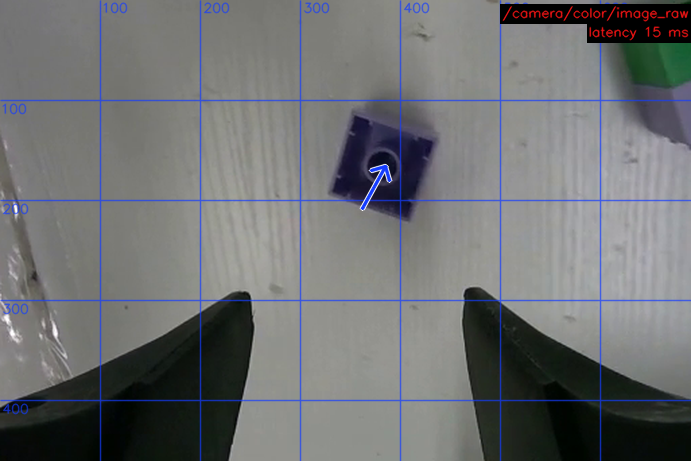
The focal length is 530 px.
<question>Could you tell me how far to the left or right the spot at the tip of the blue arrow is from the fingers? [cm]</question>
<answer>0.9 to the right</answer>
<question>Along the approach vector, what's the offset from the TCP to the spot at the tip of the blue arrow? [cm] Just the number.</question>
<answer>5.8</answer>
